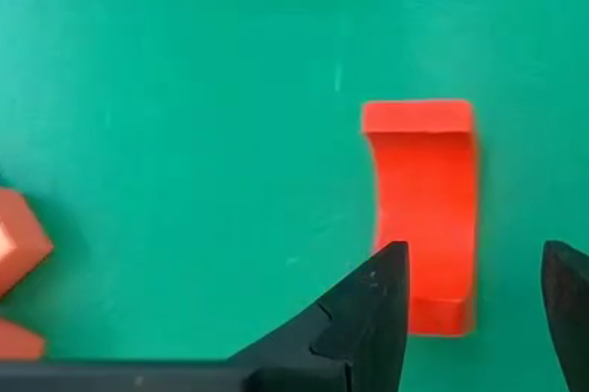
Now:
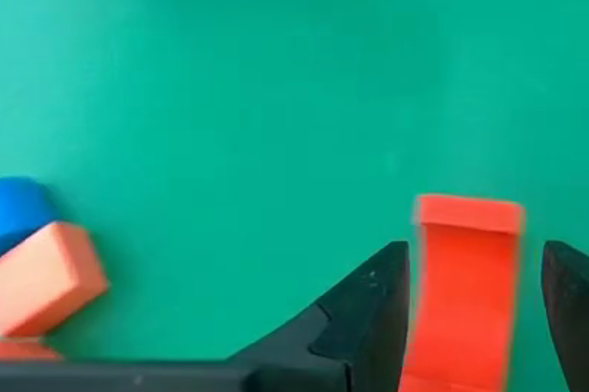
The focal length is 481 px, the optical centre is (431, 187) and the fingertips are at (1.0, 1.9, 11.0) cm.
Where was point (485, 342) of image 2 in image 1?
[447, 250]
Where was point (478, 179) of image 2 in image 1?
[426, 80]
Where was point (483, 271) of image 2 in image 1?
[434, 173]
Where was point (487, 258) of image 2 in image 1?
[441, 160]
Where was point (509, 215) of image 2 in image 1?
[461, 114]
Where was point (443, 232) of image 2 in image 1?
[391, 140]
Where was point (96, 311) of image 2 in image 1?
[44, 277]
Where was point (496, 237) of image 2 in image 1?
[448, 138]
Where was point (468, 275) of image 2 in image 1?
[420, 180]
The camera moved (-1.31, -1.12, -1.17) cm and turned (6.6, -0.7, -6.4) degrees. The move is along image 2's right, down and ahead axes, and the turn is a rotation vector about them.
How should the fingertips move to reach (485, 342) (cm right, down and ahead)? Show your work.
In image 1: (447, 250)
Lens distortion: small
Corrected for the turn = (447, 250) rotated by (-6.6, 0.7, 6.4) degrees = (443, 309)
Disparity in x = 443 - 485 = -42 px
Pixels from centre = 443 - 431 = 12 px
Depth = (focal length * move right - pixels from centre * move ahead) / disparity = (481 * (-1.31) - 12 * (-1.17)) / (-42) = (-630.11 - (-14.04)) / (-42) = -616.07 / (-42) = 14.7 cm
Right of the camera = (x - centre x) * depth / focal length = (485 - 431) * 14.7 / 481 = 1.7 cm
Down from the camera = (y - centre y) * depth / focal length = (342 - 187) * 14.7 / 481 = 4.7 cm
Offset = (right, down, depth) - fingertips = (1.7, 4.7, 14.7) - (1.0, 1.9, 11.0) = (0.7, 2.8, 3.7) cm
Between the fingers? no
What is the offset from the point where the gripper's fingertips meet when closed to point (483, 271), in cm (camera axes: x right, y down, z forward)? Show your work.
In image 1: (434, 173)
Lens distortion: small
Corrected for the turn = (434, 173) rotated by (-6.6, 0.7, 6.4) degrees = (438, 229)
Disparity in x = 438 - 483 = -45 px
Pixels from centre = 438 - 431 = 7 px
Depth = (focal length * move right - pixels from centre * move ahead) / disparity = (481 * (-1.31) - 7 * (-1.17)) / (-45) = (-630.11 - (-8.19)) / (-45) = -621.92 / (-45) = 13.8 cm
Right of the camera = (x - centre x) * depth / focal length = (483 - 431) * 13.8 / 481 = 1.5 cm
Down from the camera = (y - centre y) * depth / focal length = (271 - 187) * 13.8 / 481 = 2.4 cm
Offset = (right, down, depth) - fingertips = (1.5, 2.4, 13.8) - (1.0, 1.9, 11.0) = (0.5, 0.5, 2.8) cm
Between the fingers? no
